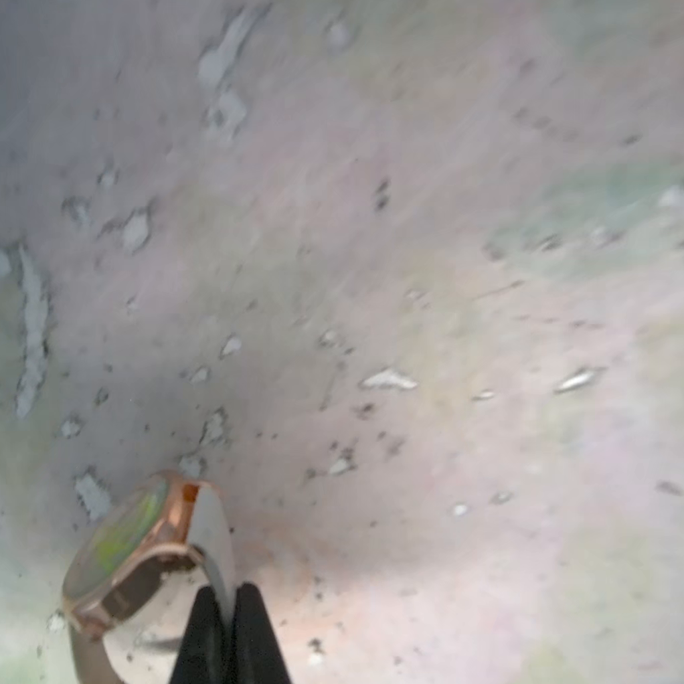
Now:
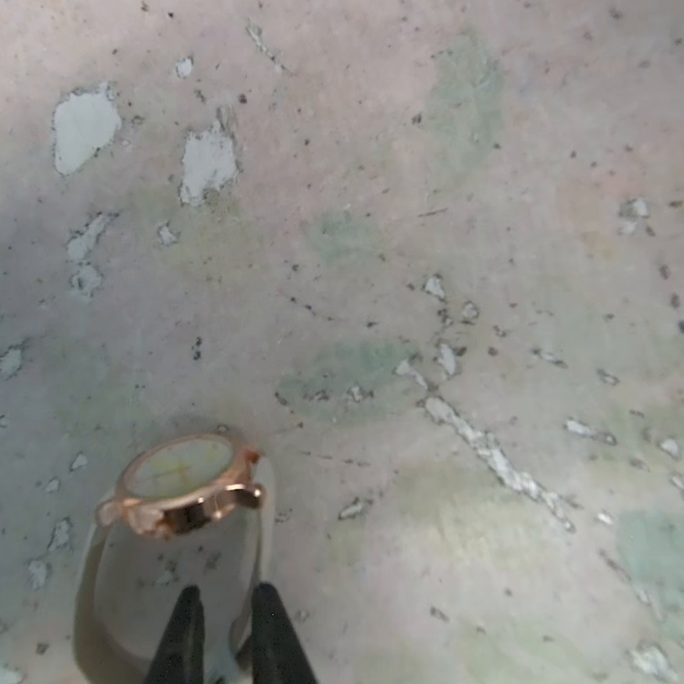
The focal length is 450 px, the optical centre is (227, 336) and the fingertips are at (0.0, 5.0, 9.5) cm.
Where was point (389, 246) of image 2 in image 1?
[673, 19]
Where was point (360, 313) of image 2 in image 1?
[616, 125]
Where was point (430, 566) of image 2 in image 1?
[668, 438]
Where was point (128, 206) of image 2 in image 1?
out of view
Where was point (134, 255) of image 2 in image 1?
[293, 70]
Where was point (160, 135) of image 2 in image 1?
out of view
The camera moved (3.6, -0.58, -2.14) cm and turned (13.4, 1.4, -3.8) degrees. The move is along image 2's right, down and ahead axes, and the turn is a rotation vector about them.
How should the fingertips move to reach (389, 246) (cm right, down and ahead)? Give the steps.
Match in image 1: (673, 19)
Lens distortion: small
With the camera's turn undone = (673, 19) rotated by (-13.4, -1.4, 3.8) degrees = (618, 186)
Disparity in x = 618 - 389 = 229 px
Pixels from centre = 618 - 227 = 391 px
Depth = (focal length × move right - pixels from centre × move ahead) / disparity = (450 × 3.6 - 391 × (-2.14)) / 229 = (1620 - (-836.74)) / 229 = 2456.74 / 229 = 10.7 cm
Right of the camera = (x - centre x) × depth / focal length = (389 - 227) × 10.7 / 450 = 3.9 cm
Down from the camera = (y - centre y) × depth / focal length = (246 - 336) × 10.7 / 450 = -2.1 cm
Offset = (right, down, depth) - fingertips = (3.9, -2.1, 10.7) - (0.0, 5.0, 9.5) = (3.9, -7.1, 1.2) cm
If I closed now, would that point be between the fingertips? no
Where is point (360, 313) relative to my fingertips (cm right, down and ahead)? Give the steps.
Match in image 1: (616, 125)
Lens distortion: small
With the camera's turn undone = (616, 125) rotated by (-13.4, -1.4, 3.8) degrees = (580, 268)
Disparity in x = 580 - 360 = 220 px
Pixels from centre = 580 - 227 = 353 px
Depth = (focal length × move right - pixels from centre × move ahead) / disparity = (450 × 3.6 - 353 × (-2.14)) / 220 = (1620 - (-755.42)) / 220 = 2375.42 / 220 = 10.8 cm
Right of the camera = (x - centre x) × depth / focal length = (360 - 227) × 10.8 / 450 = 3.2 cm
Down from the camera = (y - centre y) × depth / focal length = (313 - 336) × 10.8 / 450 = -0.6 cm
Offset = (right, down, depth) - fingertips = (3.2, -0.6, 10.8) - (0.0, 5.0, 9.5) = (3.2, -5.6, 1.3) cm
If I closed now, would that point be between the fingertips? no
